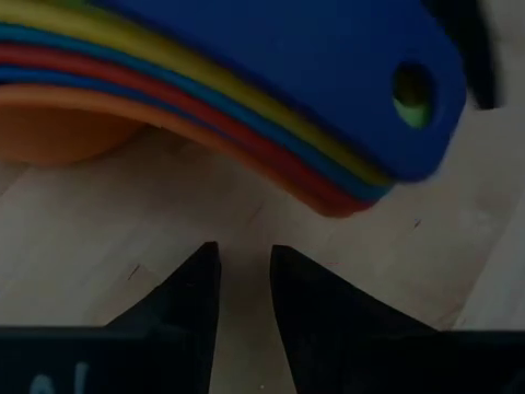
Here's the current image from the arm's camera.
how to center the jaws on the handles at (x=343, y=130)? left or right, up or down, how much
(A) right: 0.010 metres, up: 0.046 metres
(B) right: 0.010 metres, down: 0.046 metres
A
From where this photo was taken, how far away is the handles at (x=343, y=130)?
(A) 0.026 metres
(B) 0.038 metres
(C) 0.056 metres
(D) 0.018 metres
C
